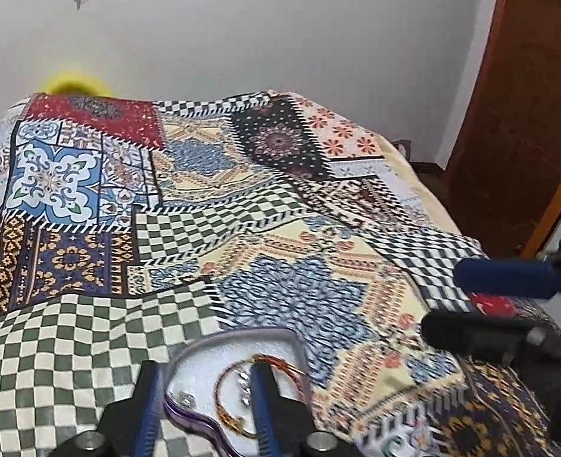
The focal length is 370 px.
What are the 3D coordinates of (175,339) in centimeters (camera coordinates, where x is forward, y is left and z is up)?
(26.2, 7.9, -8.4)

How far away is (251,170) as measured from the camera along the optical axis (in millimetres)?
557

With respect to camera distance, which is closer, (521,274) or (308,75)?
(521,274)

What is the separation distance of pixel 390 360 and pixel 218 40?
130.9 cm

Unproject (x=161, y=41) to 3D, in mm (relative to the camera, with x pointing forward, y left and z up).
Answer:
(1146, 386, 685)

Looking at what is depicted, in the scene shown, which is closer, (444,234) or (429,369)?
(429,369)

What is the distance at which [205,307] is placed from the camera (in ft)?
0.936

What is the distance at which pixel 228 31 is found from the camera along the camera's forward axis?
48.68 inches

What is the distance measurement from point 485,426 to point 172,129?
2.145 feet

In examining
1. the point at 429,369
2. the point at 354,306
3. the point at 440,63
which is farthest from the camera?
the point at 440,63

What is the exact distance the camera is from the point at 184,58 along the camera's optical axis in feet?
4.022

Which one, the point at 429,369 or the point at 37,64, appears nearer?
the point at 429,369

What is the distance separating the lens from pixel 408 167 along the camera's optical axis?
73.8cm

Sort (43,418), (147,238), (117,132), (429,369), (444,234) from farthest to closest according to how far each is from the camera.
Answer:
1. (117,132)
2. (444,234)
3. (147,238)
4. (429,369)
5. (43,418)

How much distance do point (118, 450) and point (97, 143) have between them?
49.5 centimetres

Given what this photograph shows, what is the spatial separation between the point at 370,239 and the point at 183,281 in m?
0.211

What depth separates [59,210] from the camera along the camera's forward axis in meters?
0.377

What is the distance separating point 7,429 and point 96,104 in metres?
0.598

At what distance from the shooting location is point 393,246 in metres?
0.395

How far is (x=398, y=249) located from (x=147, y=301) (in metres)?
0.263

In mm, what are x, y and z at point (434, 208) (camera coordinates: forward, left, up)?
(632, -284, 43)

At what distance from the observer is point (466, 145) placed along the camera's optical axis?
199.2 cm

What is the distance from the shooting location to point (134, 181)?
0.470m
